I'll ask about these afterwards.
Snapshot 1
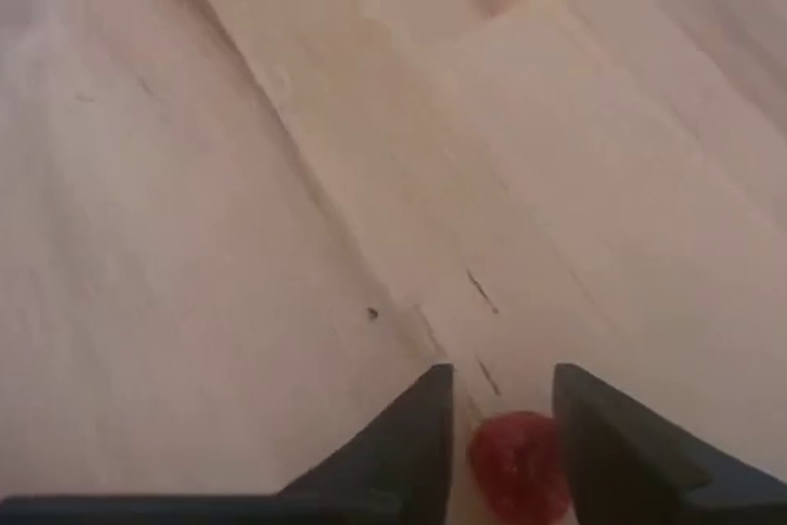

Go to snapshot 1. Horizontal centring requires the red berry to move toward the left.
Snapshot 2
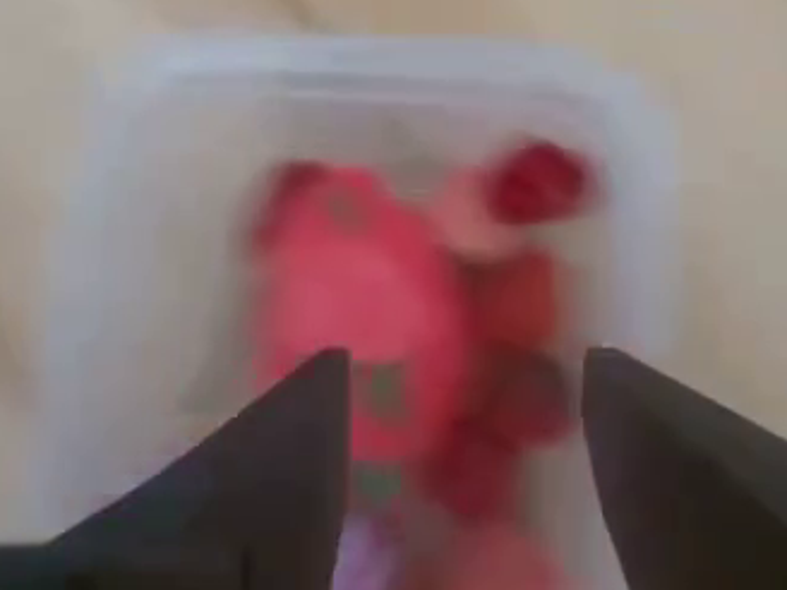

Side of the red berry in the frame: right.
